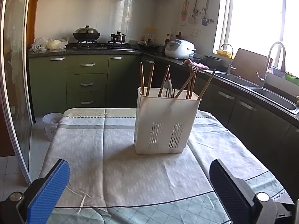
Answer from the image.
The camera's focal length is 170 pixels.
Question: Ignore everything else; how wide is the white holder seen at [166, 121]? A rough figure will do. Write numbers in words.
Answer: Fourteen centimetres

